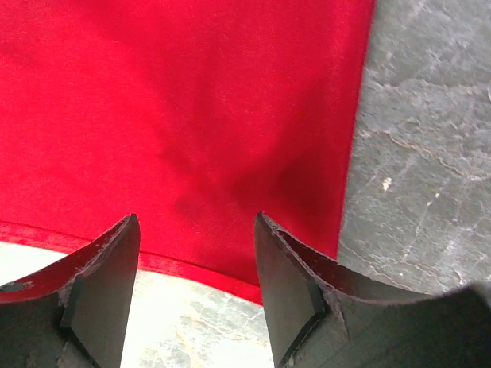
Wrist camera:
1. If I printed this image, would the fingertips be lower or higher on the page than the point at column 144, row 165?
lower
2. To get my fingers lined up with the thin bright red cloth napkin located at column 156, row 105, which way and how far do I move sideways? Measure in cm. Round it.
left: 2
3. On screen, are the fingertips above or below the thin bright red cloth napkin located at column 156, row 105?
below
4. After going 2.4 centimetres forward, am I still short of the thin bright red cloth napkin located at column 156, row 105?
yes
